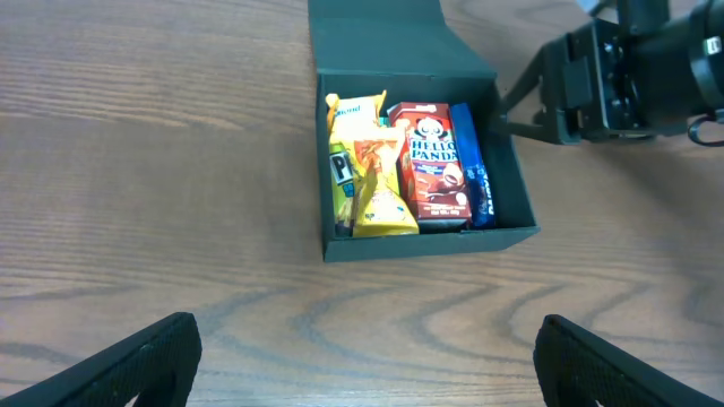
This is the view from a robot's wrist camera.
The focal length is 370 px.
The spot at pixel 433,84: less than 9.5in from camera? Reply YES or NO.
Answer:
NO
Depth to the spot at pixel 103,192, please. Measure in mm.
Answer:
It's 375mm away.
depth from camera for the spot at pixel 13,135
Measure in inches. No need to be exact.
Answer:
Close to 15in.
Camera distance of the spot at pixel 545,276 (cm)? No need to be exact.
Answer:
I'd say 41cm.
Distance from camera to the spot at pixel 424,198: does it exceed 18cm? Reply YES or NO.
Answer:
YES
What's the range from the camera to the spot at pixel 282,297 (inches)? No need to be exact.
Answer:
Estimated at 14in.
